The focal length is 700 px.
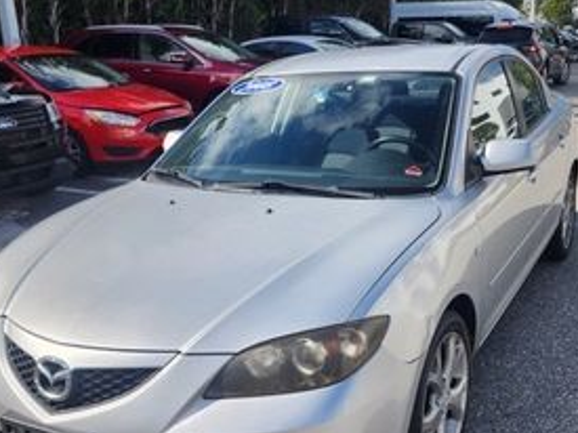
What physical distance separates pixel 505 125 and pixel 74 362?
2.40 metres

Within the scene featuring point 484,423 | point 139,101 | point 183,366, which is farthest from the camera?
point 139,101

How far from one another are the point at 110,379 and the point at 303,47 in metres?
12.0

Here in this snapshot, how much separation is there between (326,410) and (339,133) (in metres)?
1.52

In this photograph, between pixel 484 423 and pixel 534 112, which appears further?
pixel 534 112

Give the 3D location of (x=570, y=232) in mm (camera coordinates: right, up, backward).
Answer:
(1939, -109, -4745)

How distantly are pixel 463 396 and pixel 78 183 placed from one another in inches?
235

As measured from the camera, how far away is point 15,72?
315 inches

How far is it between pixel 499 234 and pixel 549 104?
1.95 metres

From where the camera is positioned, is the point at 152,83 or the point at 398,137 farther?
the point at 152,83

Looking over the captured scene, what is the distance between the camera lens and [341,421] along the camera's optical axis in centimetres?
188

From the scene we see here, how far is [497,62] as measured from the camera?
12.1 ft

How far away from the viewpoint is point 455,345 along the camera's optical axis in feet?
8.13

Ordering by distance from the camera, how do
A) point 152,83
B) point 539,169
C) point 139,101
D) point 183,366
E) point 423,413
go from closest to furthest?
point 183,366, point 423,413, point 539,169, point 139,101, point 152,83

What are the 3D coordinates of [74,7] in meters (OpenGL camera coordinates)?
(-4.92, 4.81, -16.54)

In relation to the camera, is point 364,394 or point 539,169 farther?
point 539,169

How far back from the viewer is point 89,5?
16496 mm

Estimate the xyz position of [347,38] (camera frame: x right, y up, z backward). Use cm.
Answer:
(146, 436, -1733)

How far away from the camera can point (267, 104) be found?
3413 millimetres

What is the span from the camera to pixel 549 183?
3.93 meters

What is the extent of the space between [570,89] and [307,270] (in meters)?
18.1

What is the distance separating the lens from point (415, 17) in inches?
956

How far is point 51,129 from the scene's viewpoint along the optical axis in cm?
711
